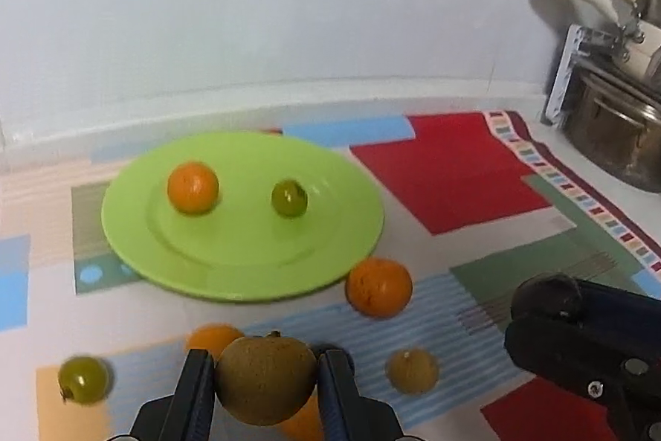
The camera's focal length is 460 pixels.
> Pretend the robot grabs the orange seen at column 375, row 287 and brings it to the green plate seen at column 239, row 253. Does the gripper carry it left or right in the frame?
left
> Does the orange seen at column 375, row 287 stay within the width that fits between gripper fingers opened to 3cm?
No.
